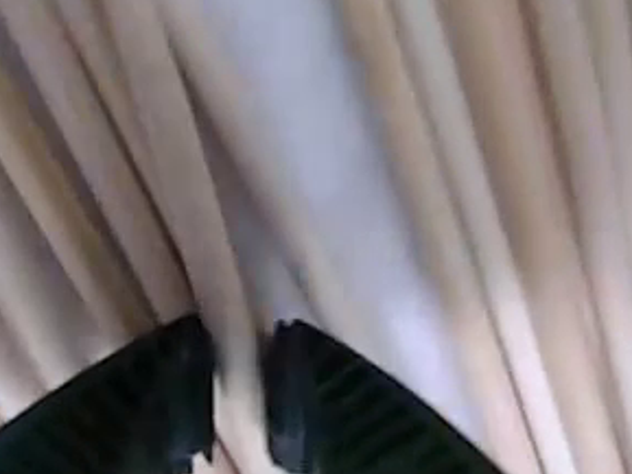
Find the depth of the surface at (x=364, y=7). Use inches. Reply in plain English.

The surface at (x=364, y=7) is at a depth of 5.0 inches.

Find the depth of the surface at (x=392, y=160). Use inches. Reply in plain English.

The surface at (x=392, y=160) is at a depth of 5.5 inches.

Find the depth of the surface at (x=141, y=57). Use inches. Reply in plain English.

The surface at (x=141, y=57) is at a depth of 4.6 inches.

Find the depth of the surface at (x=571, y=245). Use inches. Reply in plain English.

The surface at (x=571, y=245) is at a depth of 6.1 inches.

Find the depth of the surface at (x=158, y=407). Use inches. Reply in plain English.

The surface at (x=158, y=407) is at a depth of 4.6 inches.

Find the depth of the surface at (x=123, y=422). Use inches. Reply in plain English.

The surface at (x=123, y=422) is at a depth of 4.3 inches.

